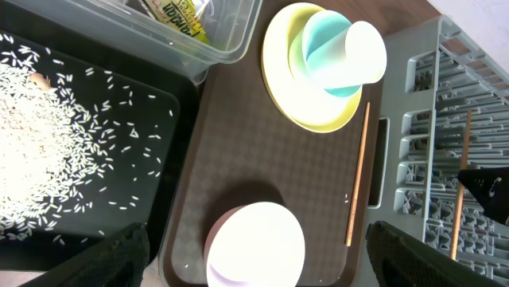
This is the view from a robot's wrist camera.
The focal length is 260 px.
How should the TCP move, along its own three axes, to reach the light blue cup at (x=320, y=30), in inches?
right by 3.5 in, up by 2.2 in, forward by 12.7 in

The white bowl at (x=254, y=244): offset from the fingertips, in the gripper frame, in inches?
left by 0.1 in, down by 7.1 in, forward by 6.4 in

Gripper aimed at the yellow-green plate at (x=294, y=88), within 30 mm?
no

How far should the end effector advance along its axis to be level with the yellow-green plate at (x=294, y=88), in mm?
approx. 292 mm

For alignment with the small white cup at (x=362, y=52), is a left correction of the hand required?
no

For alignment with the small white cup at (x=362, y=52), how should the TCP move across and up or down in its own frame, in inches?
right by 5.0 in, up by 1.4 in

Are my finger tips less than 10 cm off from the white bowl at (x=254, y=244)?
no

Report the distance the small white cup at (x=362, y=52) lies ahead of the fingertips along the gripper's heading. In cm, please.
approx. 25.6 cm

